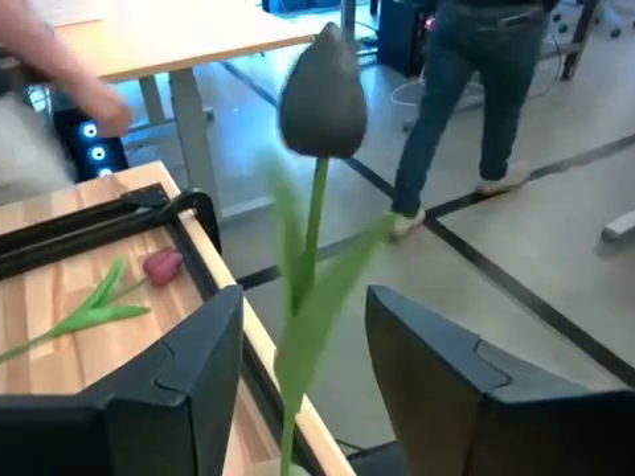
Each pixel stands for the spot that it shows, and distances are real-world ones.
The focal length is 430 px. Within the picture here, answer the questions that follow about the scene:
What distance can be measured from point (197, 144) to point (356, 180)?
881 millimetres

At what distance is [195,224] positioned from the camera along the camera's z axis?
0.563m

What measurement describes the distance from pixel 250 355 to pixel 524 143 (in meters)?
2.435

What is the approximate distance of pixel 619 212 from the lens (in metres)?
1.958

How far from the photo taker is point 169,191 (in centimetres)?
62.9

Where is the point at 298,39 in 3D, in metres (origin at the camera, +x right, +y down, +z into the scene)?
(-0.061, -0.606, 1.299)

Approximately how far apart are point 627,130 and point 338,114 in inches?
115.73

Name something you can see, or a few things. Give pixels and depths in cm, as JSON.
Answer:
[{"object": "stem", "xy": [303, 277], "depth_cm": 17.8}]

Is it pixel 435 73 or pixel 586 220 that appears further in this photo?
pixel 586 220

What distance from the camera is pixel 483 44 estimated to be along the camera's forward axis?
149.8 centimetres

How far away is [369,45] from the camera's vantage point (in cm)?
352.3

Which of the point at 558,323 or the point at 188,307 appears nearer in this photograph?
the point at 188,307

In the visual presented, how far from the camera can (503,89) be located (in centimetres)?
163.5

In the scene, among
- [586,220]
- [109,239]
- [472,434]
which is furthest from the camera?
[586,220]

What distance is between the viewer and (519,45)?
1.498m

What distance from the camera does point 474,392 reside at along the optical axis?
0.214ft

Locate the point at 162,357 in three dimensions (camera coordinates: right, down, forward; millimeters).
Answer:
(-25, 19, 66)

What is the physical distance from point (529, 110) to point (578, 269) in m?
1.418
